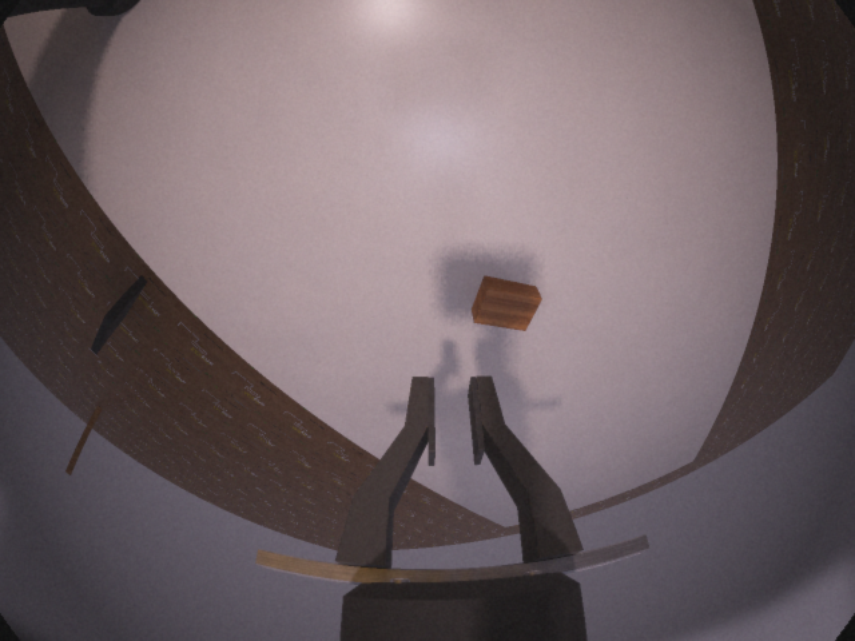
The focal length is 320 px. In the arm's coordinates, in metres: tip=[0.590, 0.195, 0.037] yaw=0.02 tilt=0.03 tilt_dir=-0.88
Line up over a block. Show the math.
Block: pixel (505, 303)
Spot straight below the gripper: (438, 240)
Error right in the image ~ 0.054 m
Error up in the image ~ -0.046 m
Image right, in the arm's axes = (cos(yaw), sin(yaw)) = (cos(0.02), sin(0.02)) = (1.000, 0.020)
Image up, in the arm's axes = (-sin(yaw), cos(yaw)) = (-0.020, 1.000)
Move = error right * image right + error up * image up = 0.054 * (1.000, 0.020) + (-0.046) * (-0.020, 1.000) = (0.055, -0.045) m
New position = tip + move = (0.590, 0.195) + (0.055, -0.045) = (0.645, 0.150) m
Length of the move = sqrt(0.055**2 + (-0.045)**2) = 0.071 m
Lined up already (within 0.02 m)? 0.071 >= 0.02, so no
